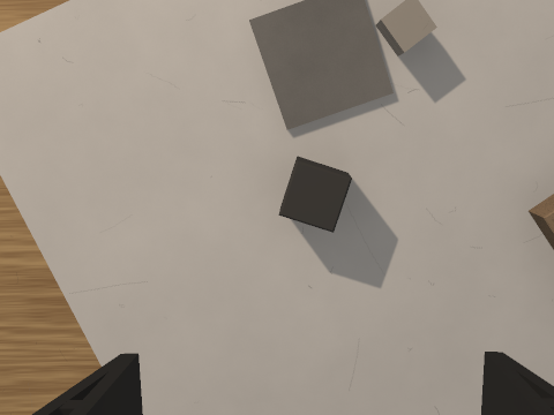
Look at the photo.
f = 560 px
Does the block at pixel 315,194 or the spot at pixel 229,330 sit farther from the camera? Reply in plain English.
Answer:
The spot at pixel 229,330 sits farther back.
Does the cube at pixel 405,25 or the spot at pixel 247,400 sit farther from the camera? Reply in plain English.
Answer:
The spot at pixel 247,400 sits farther back.
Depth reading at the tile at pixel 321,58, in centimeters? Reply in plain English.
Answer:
The camera is 35 centimetres from the tile at pixel 321,58.
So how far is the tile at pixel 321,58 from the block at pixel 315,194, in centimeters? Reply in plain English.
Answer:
9 centimetres or so.
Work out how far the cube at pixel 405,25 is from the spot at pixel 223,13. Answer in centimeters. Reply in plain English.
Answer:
Looks like 11 centimetres.
